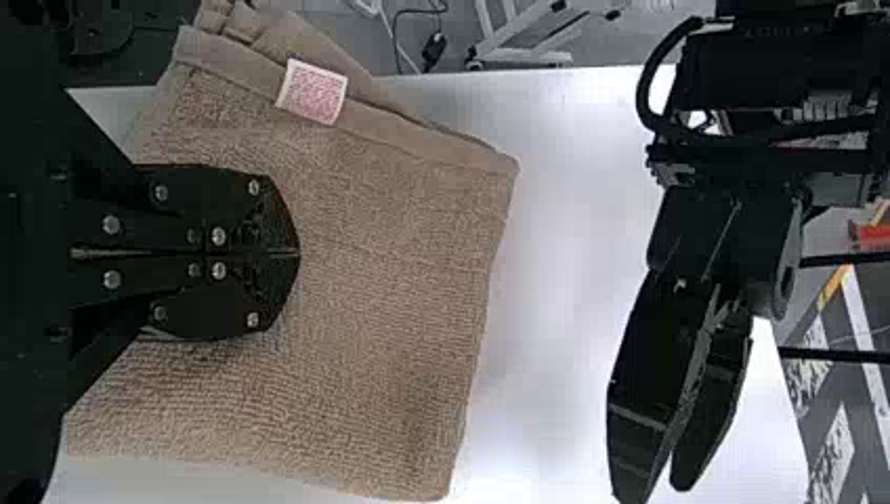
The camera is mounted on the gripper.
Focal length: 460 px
(1) Can you estimate how wide the pinkish-white rectangular fabric label actually is (centimeters)? Tell me briefly.
Solution: The width across the pinkish-white rectangular fabric label works out to 2.9 cm.
(2) What's the z-distance of the pinkish-white rectangular fabric label from the camera (centimeters)? Tell me briefly.
Solution: Along the camera's viewing axis, the pinkish-white rectangular fabric label is 22.6 cm out.
